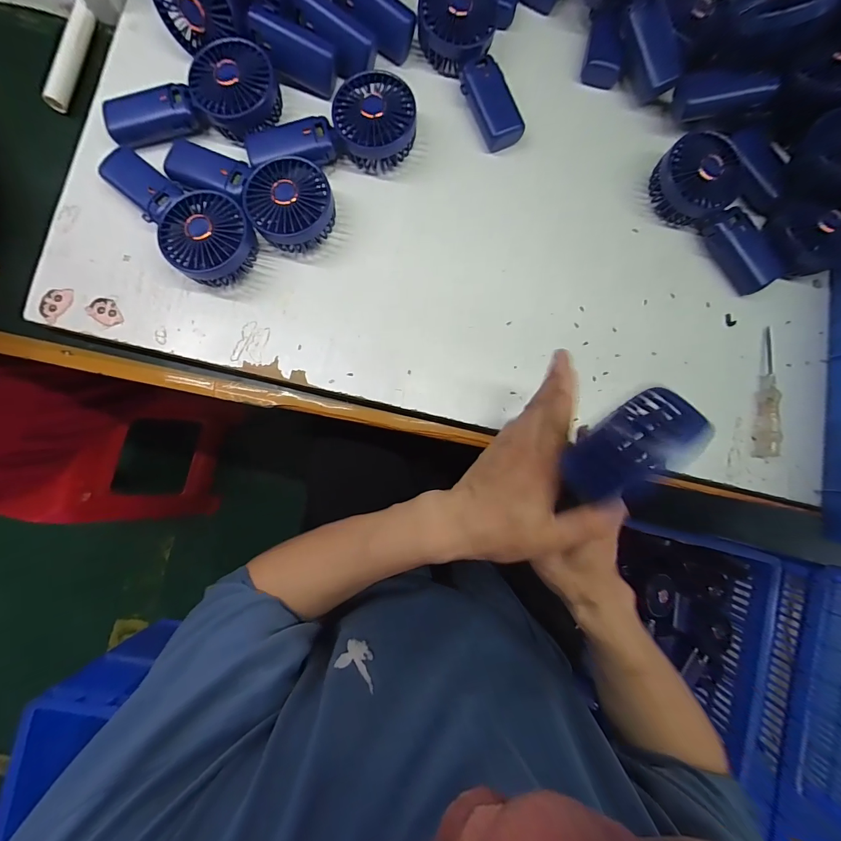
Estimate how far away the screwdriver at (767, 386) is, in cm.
39.4
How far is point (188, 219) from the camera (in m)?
0.35
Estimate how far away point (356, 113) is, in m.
0.36
